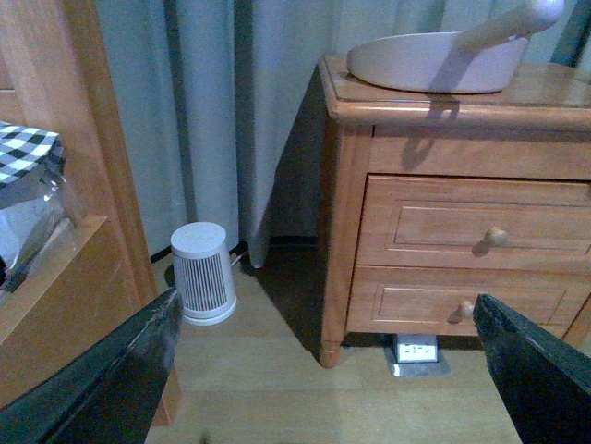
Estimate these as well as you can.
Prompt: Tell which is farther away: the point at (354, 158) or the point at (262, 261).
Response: The point at (262, 261) is the more distant one.

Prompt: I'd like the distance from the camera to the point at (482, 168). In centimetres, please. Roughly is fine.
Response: Roughly 48 centimetres from the viewpoint.

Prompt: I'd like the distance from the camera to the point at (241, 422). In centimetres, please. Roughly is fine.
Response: About 62 centimetres from the camera.

